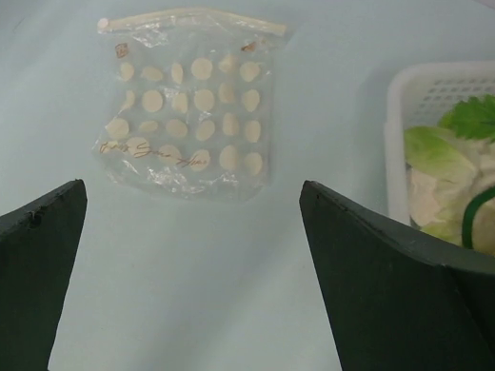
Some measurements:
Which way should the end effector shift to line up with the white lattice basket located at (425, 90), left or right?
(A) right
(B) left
A
